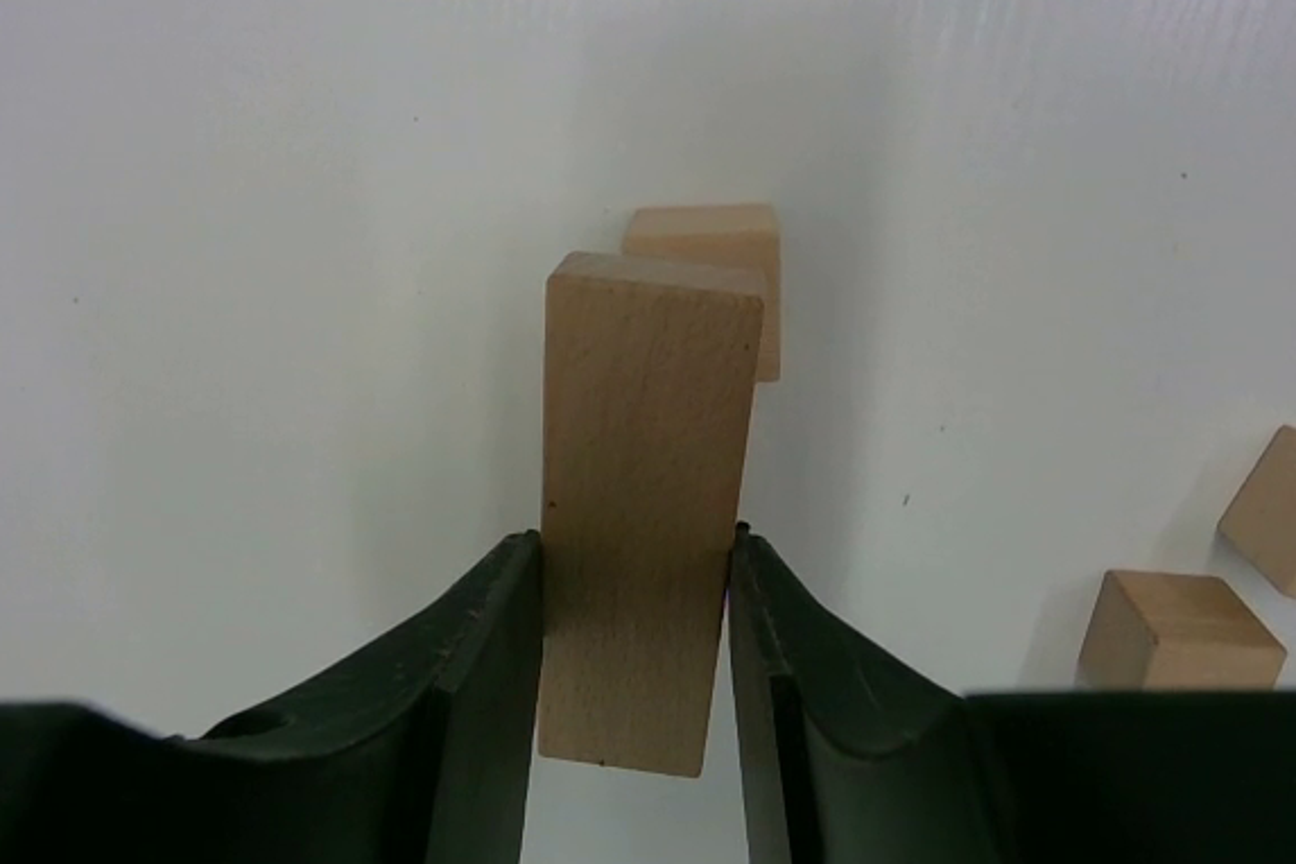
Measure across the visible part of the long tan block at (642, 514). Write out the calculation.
True span ≈ 2.9 cm
Opposite edges: (543, 504), (734, 524)
Apparent span = √((734 − 543)² + (524 − 504)²) = 192 px
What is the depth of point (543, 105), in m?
0.183
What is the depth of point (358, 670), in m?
0.089
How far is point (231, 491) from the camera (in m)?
0.226
